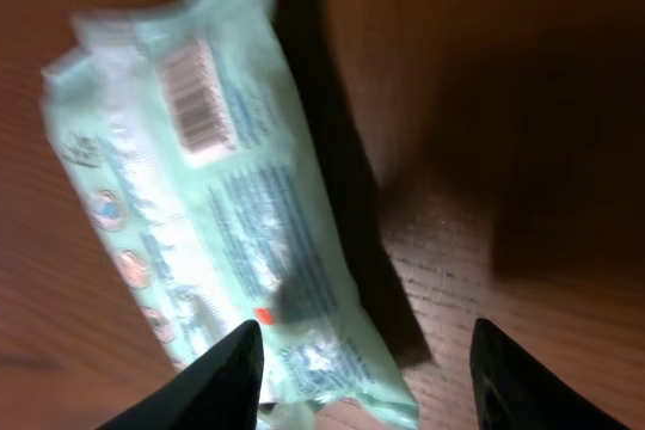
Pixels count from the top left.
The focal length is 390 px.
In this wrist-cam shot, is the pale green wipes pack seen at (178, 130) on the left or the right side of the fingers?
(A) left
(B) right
(A) left

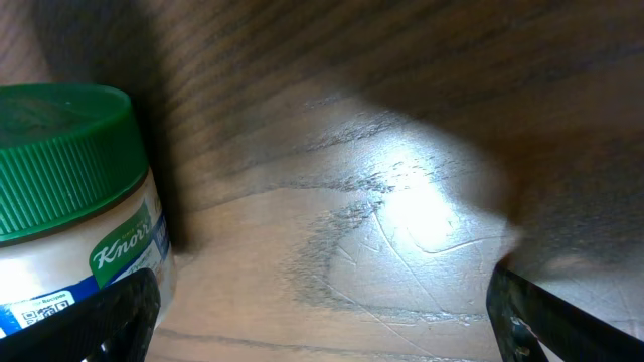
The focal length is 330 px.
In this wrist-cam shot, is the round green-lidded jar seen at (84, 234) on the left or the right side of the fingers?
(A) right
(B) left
(B) left

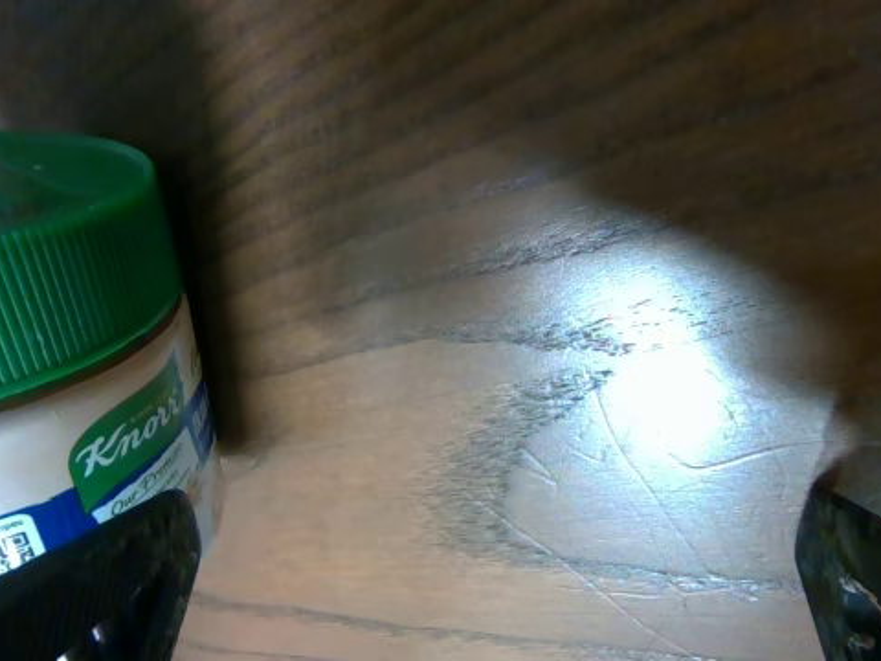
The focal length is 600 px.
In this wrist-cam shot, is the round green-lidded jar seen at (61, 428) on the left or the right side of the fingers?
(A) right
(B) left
(B) left

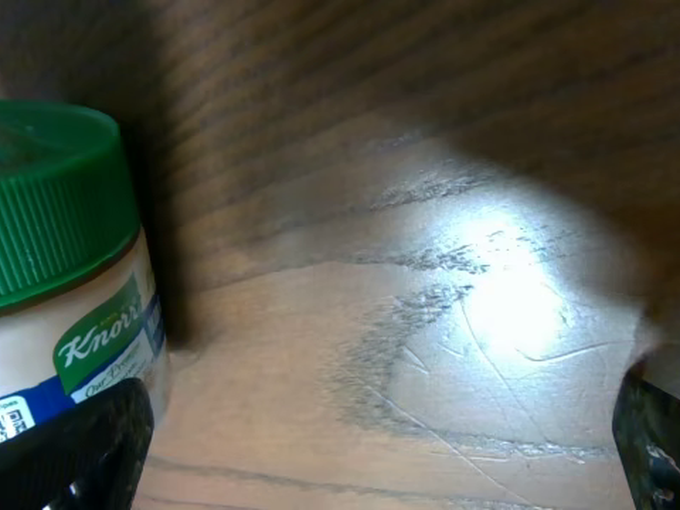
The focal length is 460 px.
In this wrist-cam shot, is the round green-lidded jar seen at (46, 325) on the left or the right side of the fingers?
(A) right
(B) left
(B) left

